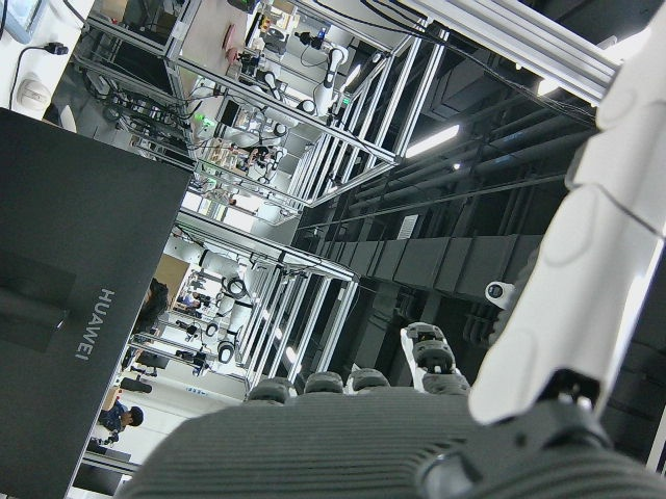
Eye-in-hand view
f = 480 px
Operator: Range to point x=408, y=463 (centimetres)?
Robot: about 8.5 centimetres
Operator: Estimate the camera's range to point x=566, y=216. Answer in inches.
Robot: about 3.5 inches
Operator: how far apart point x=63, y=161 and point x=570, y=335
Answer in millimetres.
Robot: about 819 millimetres
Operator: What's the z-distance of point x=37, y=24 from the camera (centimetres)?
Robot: about 90.7 centimetres
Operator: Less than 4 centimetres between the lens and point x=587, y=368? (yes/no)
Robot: no
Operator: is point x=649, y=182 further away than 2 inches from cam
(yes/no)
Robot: yes
